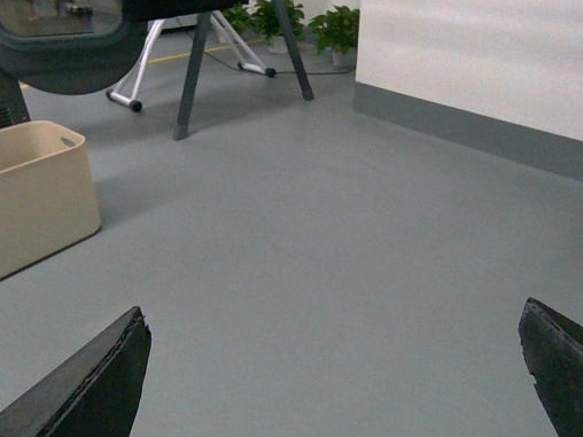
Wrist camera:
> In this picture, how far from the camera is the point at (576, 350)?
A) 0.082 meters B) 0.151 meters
A
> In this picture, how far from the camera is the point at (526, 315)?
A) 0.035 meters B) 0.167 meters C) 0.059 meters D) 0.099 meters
D
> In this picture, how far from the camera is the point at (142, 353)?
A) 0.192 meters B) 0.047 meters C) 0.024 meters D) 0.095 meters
D
